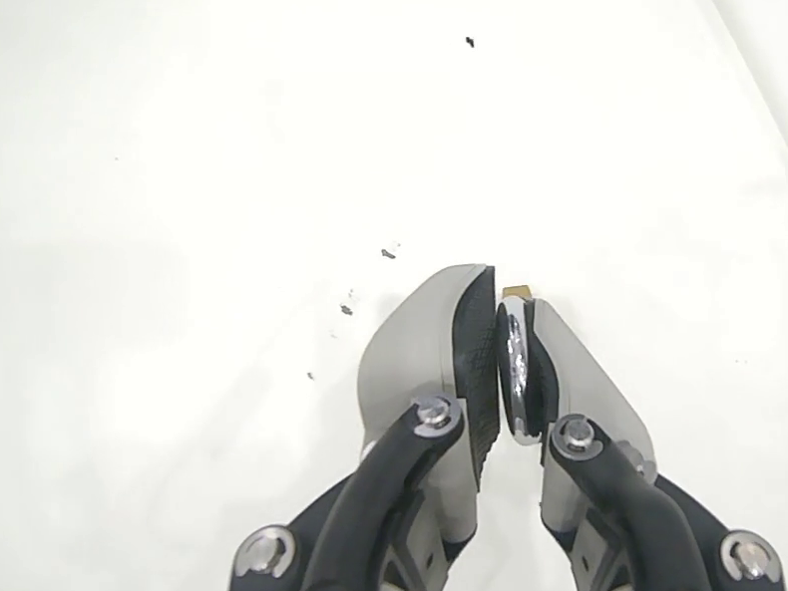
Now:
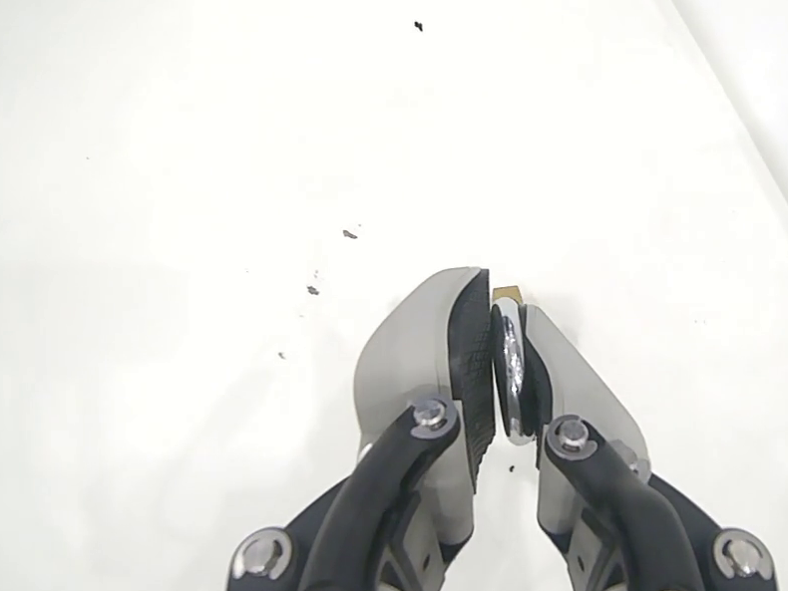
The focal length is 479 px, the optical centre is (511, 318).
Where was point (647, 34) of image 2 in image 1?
[701, 61]
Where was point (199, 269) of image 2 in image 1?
[227, 273]
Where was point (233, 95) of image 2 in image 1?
[274, 95]
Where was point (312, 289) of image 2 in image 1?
[346, 309]
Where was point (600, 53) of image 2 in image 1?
[652, 77]
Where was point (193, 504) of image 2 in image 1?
[204, 514]
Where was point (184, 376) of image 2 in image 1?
[204, 382]
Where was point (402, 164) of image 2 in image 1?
[443, 179]
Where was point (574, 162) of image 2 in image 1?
[618, 188]
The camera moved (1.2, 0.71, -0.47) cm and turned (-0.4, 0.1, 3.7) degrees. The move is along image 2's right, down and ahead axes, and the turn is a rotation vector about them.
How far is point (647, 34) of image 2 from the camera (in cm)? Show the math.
Same point in image 1: (701, 61)
Lens distortion: small
Without the rotation = (701, 61) rotated by (0.4, -0.1, -3.7) degrees = (684, 45)
Parallax in x = 684 - 647 = 37 px
Pixels from centre = 684 - 511 = 173 px
Depth = (focal length * move right - pixels from centre * move ahead) / parallax = (479 * 1.2 - 173 * (-0.47)) / 37 = (574.8 - (-81.31)) / 37 = 656.11 / 37 = 17.7 cm
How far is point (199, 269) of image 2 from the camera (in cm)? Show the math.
Same point in image 1: (227, 273)
Lens distortion: too large to triangulate
Estimated depth ≈ 16.5 cm
